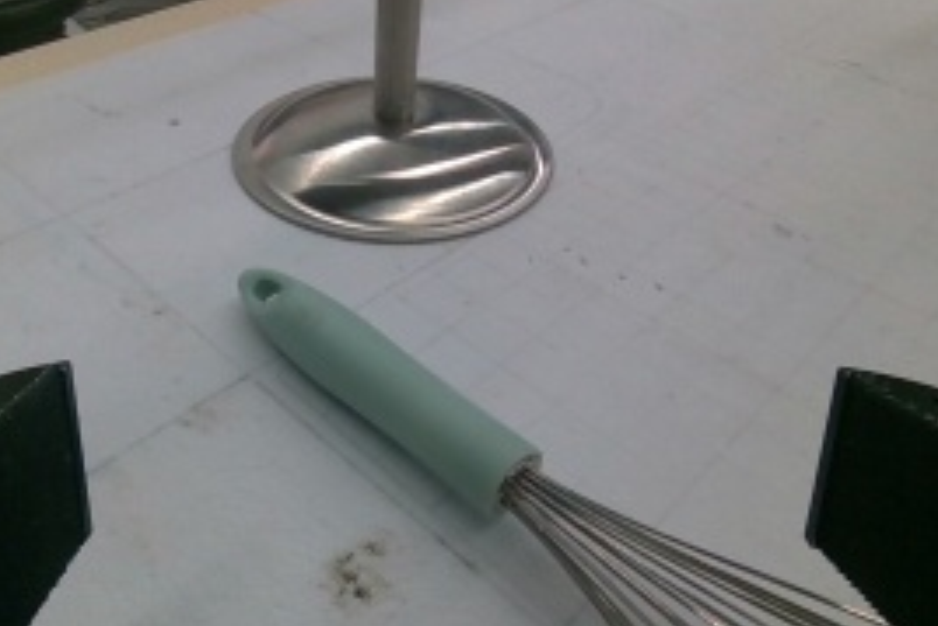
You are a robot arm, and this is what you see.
the mint-green handle broader than 1.2 centimeters
Reply YES or NO. Answer: YES
How far does the camera sit from the mint-green handle? Tell me briefly. Answer: Approximately 23.1 centimeters.
